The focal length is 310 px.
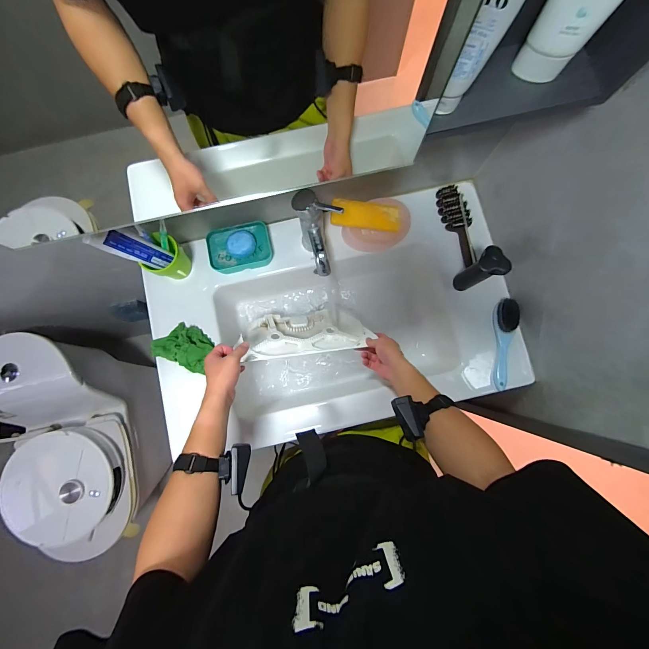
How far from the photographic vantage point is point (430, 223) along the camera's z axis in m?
0.716

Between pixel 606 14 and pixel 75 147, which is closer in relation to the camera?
pixel 606 14

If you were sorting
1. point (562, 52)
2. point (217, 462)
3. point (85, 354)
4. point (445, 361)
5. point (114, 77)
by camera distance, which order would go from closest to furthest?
point (562, 52), point (217, 462), point (114, 77), point (445, 361), point (85, 354)

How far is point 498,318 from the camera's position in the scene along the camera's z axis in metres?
0.663

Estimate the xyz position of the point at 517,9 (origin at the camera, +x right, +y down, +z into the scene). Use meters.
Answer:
(0.167, -0.273, 0.268)

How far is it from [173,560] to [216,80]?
30.80 inches

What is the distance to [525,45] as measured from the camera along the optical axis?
35.2cm

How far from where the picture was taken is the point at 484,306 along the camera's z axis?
2.229 ft

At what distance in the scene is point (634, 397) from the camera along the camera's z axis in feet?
1.507

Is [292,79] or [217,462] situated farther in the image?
[292,79]

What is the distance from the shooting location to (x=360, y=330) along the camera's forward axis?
0.704 meters

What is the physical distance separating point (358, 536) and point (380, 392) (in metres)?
0.371

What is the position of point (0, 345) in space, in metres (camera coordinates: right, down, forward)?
(-0.890, 0.059, 0.850)

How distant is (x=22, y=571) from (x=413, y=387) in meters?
1.877

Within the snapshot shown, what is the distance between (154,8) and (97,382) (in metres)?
0.996

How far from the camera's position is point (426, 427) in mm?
506

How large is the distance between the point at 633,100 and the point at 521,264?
0.973ft

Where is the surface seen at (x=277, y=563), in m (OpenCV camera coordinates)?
(-0.045, 0.229, 0.296)

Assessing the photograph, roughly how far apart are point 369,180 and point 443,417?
0.514 meters

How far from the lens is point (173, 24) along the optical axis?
51.8 cm

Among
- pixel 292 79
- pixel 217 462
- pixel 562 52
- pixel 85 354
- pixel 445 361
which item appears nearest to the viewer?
pixel 562 52

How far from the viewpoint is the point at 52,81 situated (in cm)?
125.9

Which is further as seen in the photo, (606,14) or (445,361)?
(445,361)
